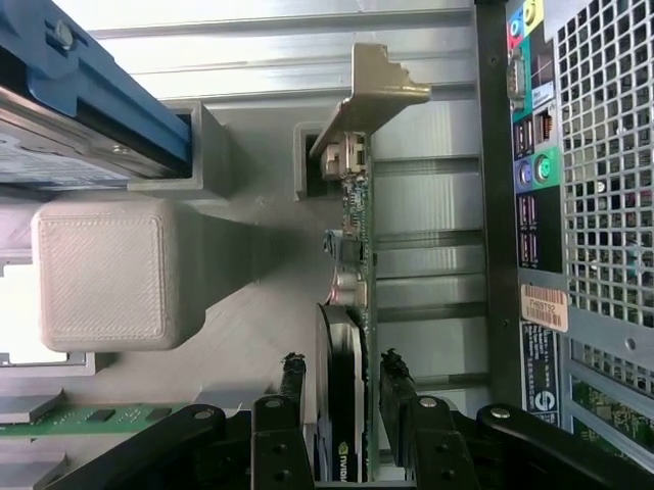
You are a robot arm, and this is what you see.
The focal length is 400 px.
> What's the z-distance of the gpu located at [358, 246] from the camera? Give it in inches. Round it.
6in.
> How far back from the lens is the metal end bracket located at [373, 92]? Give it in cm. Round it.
9cm.
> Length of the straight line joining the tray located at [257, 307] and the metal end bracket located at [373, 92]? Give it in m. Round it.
0.15m.
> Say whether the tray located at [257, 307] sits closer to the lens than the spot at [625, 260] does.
No.
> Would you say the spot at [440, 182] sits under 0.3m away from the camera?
Yes.
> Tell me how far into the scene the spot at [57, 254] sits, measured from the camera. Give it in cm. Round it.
7cm.
